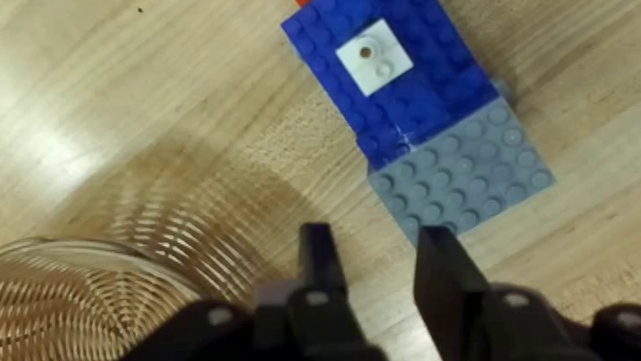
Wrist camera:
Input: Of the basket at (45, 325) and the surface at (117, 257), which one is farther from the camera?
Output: basket at (45, 325)
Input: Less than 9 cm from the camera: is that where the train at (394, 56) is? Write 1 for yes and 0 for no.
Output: 0
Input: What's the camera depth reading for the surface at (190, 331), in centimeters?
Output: 11.1
